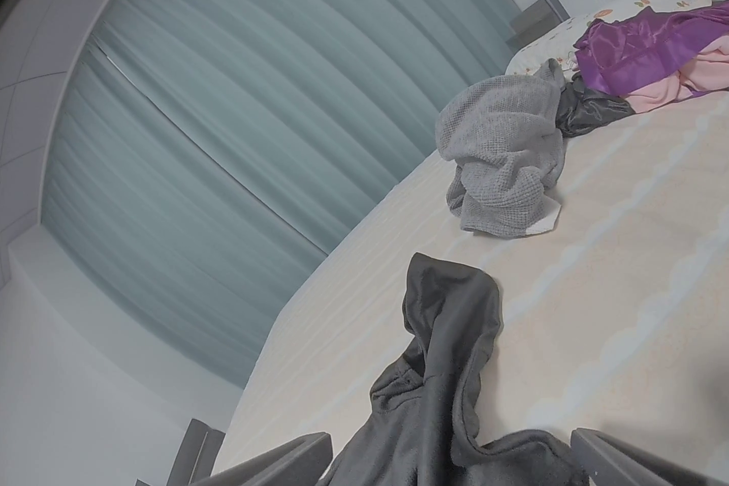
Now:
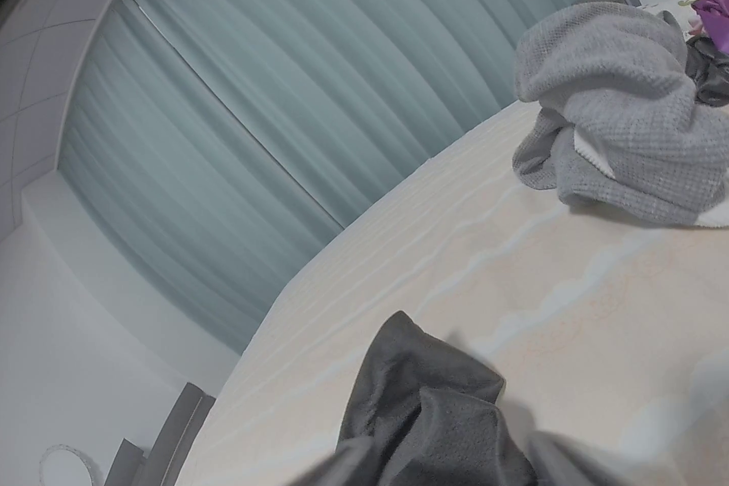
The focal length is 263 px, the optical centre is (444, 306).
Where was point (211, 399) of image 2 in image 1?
[217, 431]
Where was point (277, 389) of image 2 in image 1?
[298, 384]
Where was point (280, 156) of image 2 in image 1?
[261, 195]
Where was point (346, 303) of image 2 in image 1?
[343, 314]
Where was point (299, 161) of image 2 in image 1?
[279, 198]
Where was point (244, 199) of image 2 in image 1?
[230, 237]
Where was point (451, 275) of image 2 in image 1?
hidden
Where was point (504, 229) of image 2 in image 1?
[440, 249]
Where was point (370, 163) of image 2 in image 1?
[344, 193]
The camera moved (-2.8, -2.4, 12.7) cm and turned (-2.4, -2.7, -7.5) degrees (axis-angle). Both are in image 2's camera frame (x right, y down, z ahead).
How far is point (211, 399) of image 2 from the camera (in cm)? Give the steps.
Same point in image 1: (217, 431)
Lens distortion: too large to triangulate
Depth by eye: about 155.3 cm
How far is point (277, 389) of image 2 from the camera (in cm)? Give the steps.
Same point in image 1: (298, 384)
Lens distortion: too large to triangulate
Depth by eye: about 30.5 cm
